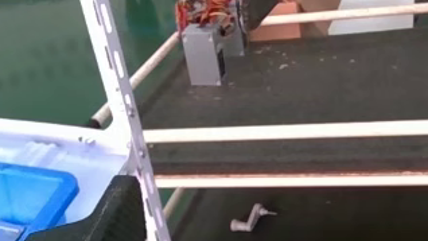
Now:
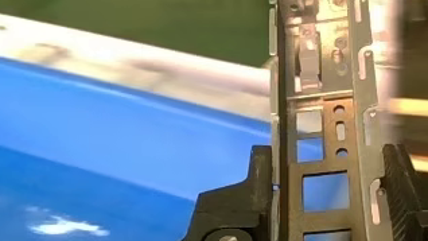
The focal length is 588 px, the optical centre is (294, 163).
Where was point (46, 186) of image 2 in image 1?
out of view
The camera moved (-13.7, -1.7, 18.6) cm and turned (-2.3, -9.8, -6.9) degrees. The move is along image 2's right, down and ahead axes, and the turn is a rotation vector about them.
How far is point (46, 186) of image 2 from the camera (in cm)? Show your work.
Match in image 1: out of view, so can't triangulate
Depth ≈ 40.6 cm
